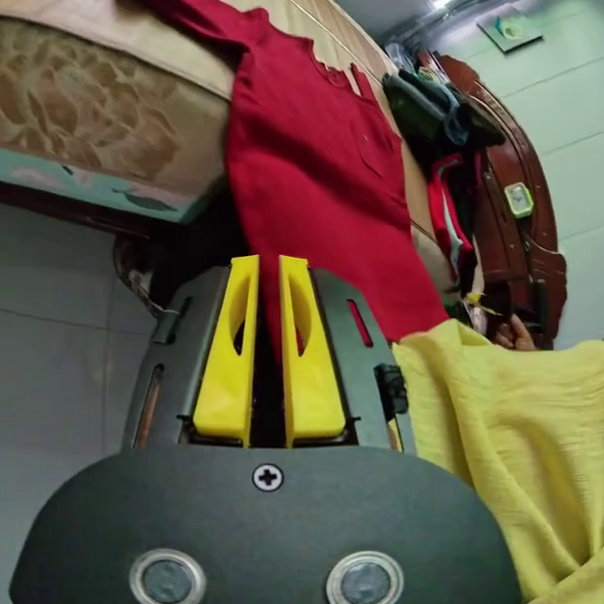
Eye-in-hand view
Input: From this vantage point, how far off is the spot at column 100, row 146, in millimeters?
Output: 247 mm.
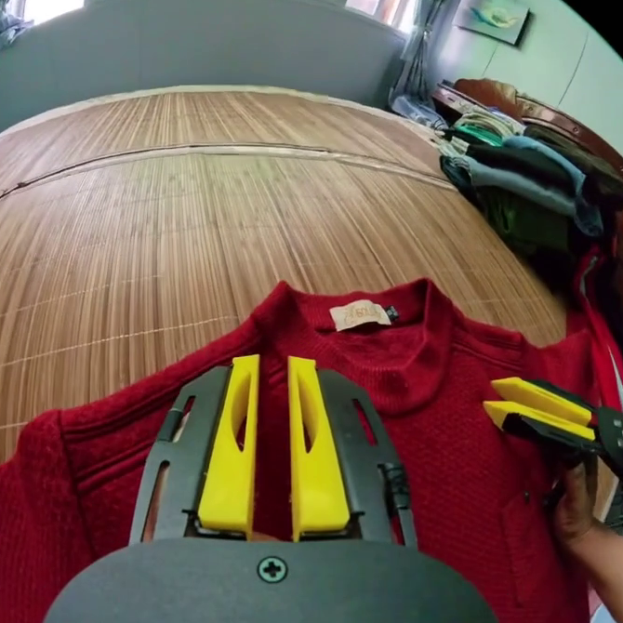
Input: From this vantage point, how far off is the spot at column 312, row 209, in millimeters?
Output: 322 mm.
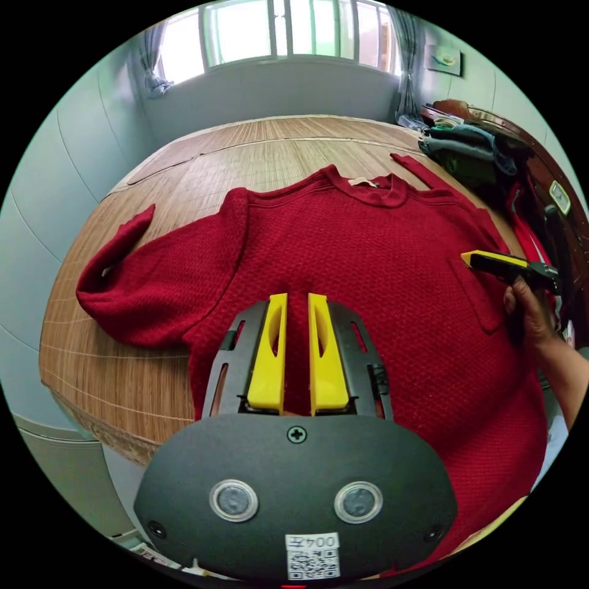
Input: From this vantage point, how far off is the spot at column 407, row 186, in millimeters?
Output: 284 mm.
